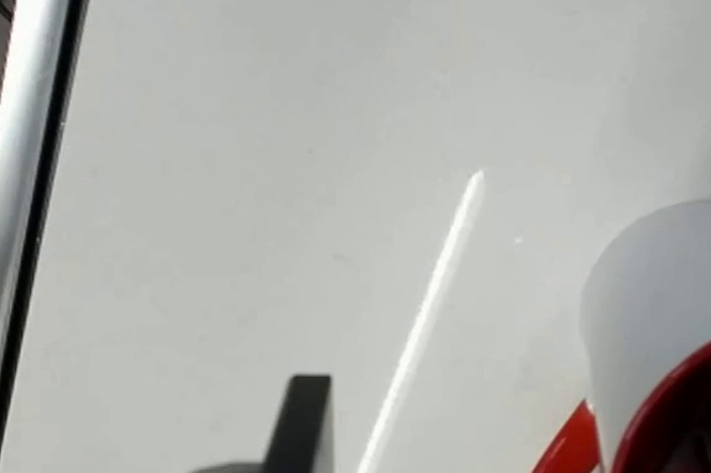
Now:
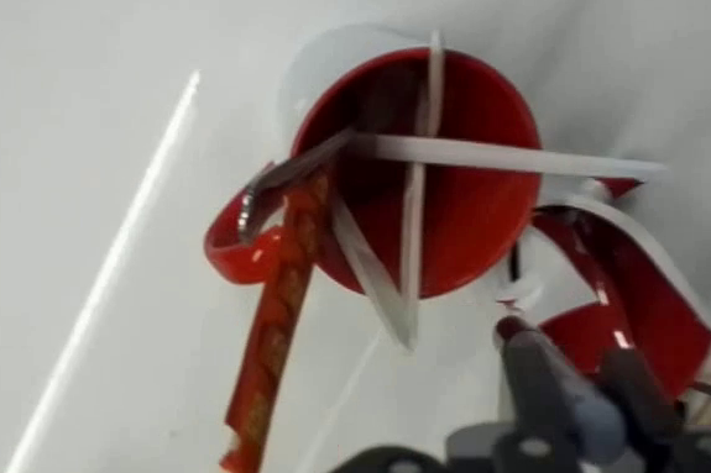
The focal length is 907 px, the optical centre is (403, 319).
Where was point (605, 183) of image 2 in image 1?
out of view
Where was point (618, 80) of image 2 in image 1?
out of view
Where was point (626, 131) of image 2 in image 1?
out of view
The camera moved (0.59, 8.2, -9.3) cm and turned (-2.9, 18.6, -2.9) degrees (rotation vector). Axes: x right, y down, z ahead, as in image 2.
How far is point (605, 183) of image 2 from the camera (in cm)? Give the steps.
In image 1: out of view, so can't triangulate
Depth: about 41.5 cm
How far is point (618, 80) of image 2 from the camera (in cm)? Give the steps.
In image 1: out of view, so can't triangulate
Depth: about 42.2 cm
